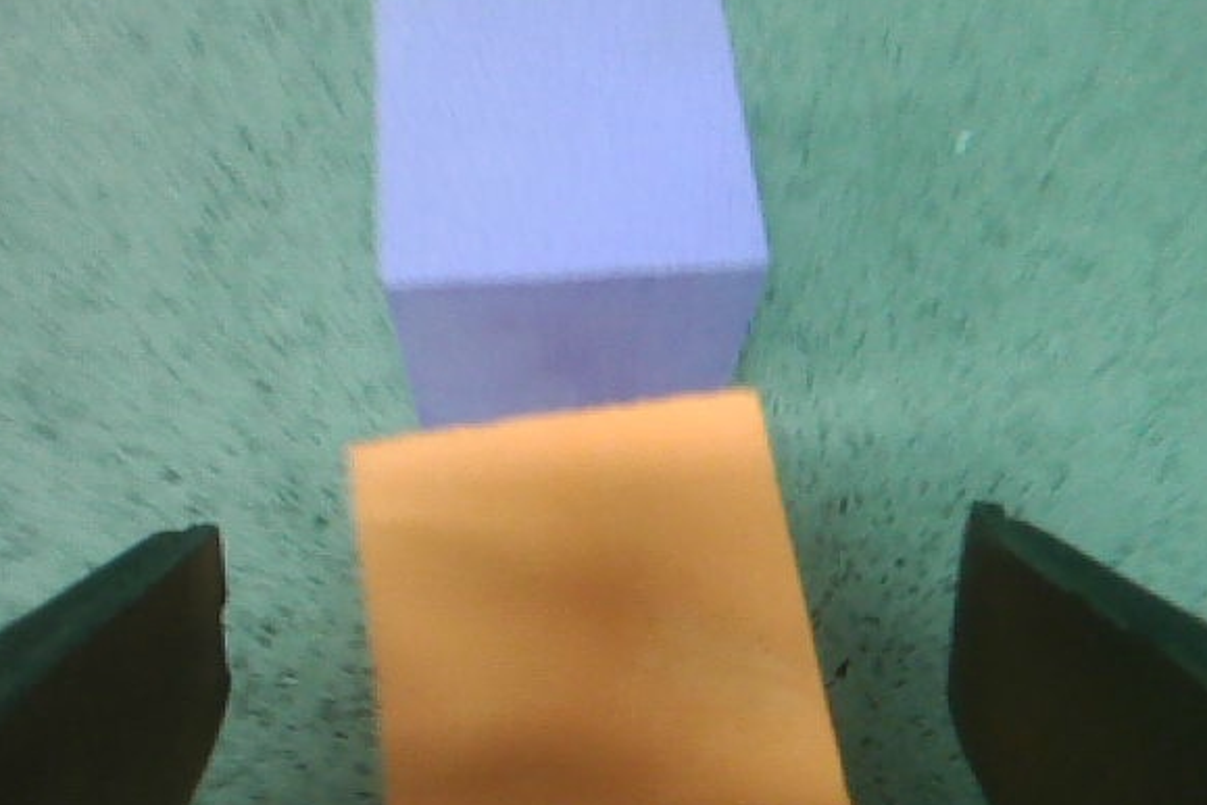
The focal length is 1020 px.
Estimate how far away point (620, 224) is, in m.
0.160
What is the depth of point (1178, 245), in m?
0.234
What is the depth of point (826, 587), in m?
0.196
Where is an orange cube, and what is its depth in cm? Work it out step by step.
Pixel: (607, 722)
Edge pixels: (377, 684), (809, 627)
Apparent span = √((809 - 377)² + (684 - 627)²) = 436 px
True span ≈ 5.6 cm
Distance = focal length × true span / apparent span = 1020 × 5.6 / 436 = 13.1 cm
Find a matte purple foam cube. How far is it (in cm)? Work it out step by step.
Pixel: (570, 217)
Edge pixels: (377, 202), (756, 183)
Apparent span = √((756 - 377)² + (202 - 183)²) = 379 px
True span ≈ 6.0 cm
Distance = focal length × true span / apparent span = 1020 × 6.0 / 379 = 16.1 cm
